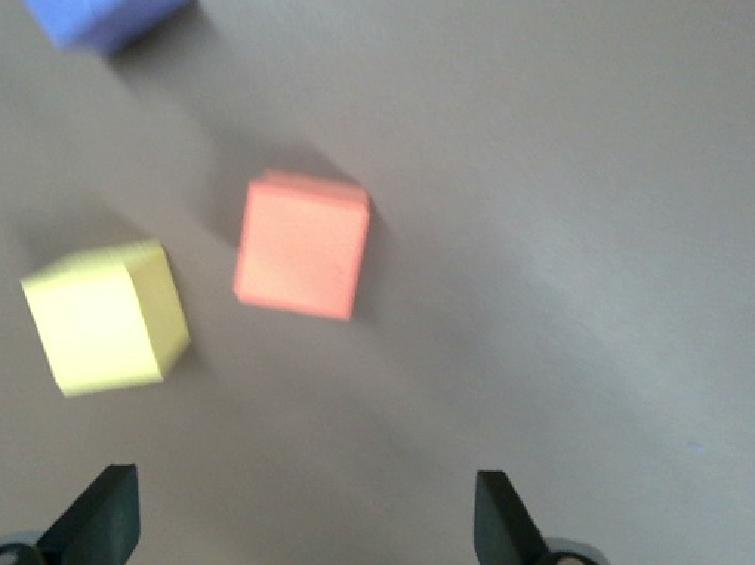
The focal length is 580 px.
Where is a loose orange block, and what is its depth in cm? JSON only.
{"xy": [302, 246], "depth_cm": 29.3}
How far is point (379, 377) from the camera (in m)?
0.383
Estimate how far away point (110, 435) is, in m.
0.399
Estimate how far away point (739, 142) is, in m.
0.334
